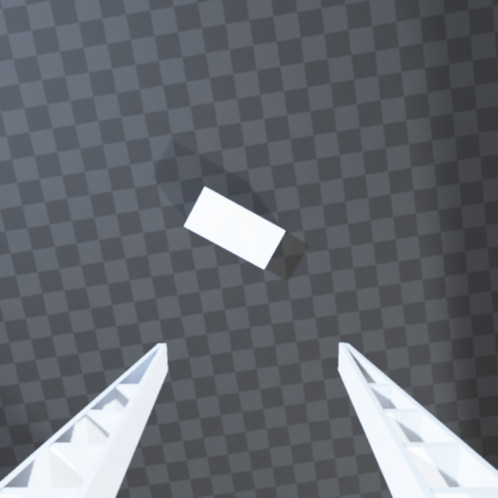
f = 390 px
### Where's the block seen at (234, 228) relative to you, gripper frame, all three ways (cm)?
1.2 centimetres to the left, 3.0 centimetres up, 11.9 centimetres forward

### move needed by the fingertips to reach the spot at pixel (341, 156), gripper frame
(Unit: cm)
6.0 centimetres to the right, 7.6 centimetres up, 14.3 centimetres forward

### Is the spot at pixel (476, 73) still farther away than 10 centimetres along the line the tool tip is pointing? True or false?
true

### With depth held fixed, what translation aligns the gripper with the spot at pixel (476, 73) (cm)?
14.7 centimetres to the right, 13.0 centimetres up

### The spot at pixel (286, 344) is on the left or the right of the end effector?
right

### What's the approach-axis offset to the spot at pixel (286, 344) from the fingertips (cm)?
13.5 centimetres

